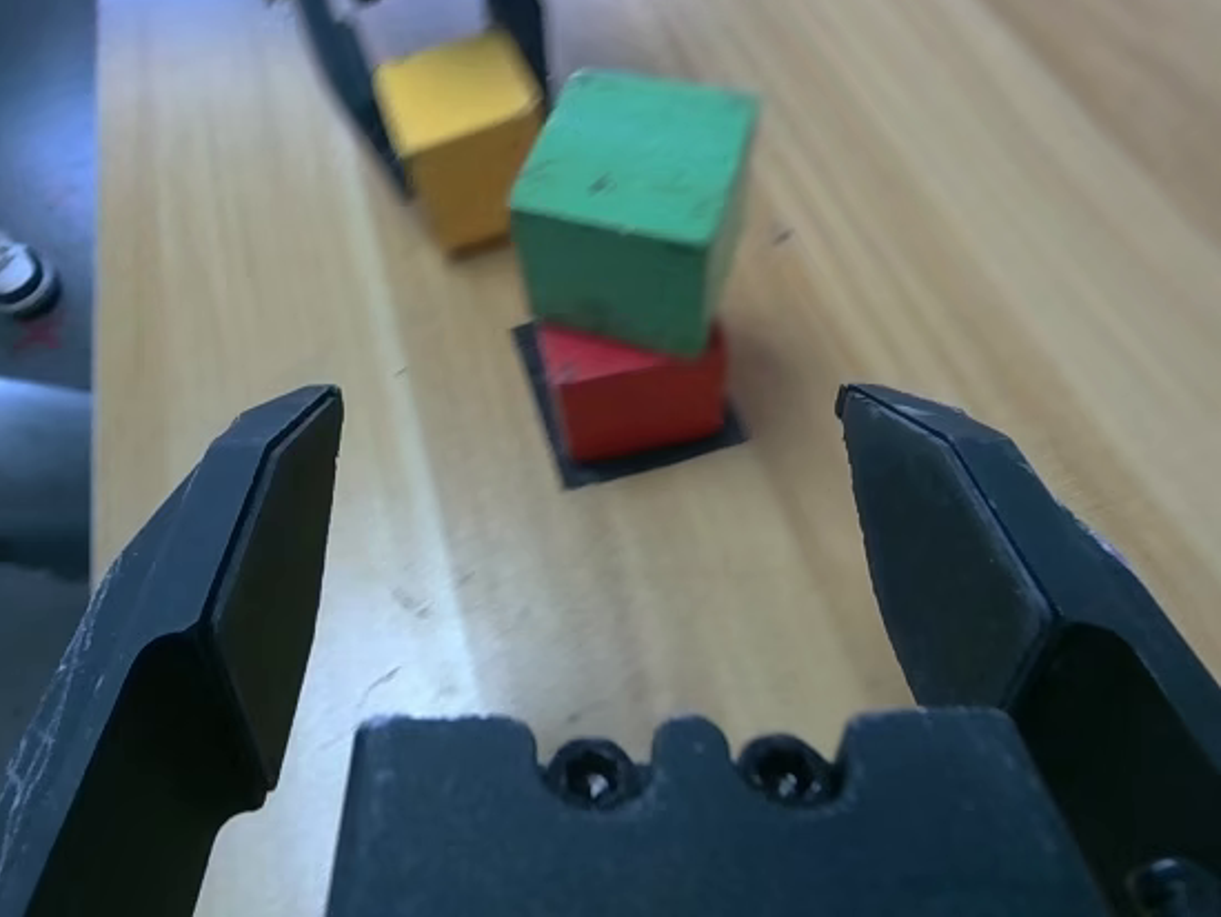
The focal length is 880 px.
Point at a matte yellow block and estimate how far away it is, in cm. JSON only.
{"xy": [462, 112], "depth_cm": 24.6}
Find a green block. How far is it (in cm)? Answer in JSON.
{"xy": [627, 196], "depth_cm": 16.9}
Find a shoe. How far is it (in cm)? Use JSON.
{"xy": [1, 267], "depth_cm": 136.2}
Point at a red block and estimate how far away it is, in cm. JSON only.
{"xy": [627, 400], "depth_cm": 20.8}
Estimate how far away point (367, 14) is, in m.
0.345
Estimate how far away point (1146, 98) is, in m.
0.268
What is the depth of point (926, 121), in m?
0.277
